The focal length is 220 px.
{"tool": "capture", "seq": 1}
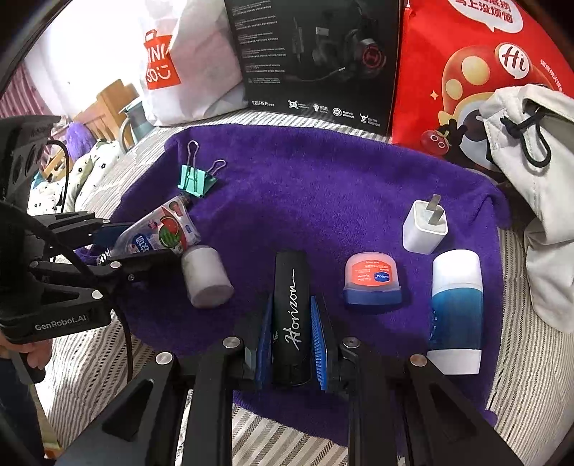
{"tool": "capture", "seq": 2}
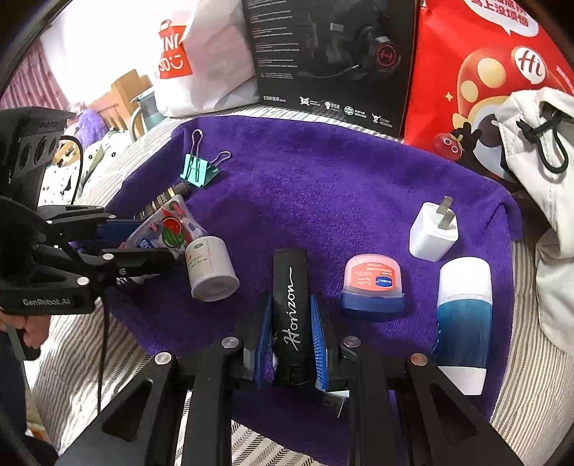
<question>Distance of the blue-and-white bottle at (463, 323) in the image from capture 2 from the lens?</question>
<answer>roughly 78 mm</answer>
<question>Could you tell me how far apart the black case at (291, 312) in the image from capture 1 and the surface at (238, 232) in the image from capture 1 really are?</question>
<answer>roughly 87 mm</answer>
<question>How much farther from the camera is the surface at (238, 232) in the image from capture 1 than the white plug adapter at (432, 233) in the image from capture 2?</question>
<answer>61 mm</answer>
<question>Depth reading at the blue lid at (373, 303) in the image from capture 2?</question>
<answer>roughly 104 mm</answer>
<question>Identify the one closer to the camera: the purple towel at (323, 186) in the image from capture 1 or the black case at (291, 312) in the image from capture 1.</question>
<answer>the black case</answer>
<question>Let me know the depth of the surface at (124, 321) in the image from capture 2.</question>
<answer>roughly 121 mm</answer>
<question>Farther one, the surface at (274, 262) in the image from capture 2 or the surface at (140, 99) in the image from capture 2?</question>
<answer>the surface at (140, 99) in the image from capture 2</answer>
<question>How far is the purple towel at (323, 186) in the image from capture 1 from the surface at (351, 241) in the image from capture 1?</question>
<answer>roughly 60 mm</answer>
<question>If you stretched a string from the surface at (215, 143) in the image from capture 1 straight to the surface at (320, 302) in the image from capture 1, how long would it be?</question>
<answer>roughly 206 mm</answer>
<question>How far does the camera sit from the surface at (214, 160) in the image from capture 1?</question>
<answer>roughly 224 mm</answer>
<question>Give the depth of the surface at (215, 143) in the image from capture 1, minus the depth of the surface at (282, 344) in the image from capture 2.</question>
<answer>116 mm</answer>
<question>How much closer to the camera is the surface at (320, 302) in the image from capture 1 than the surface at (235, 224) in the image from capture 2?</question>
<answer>56 mm</answer>
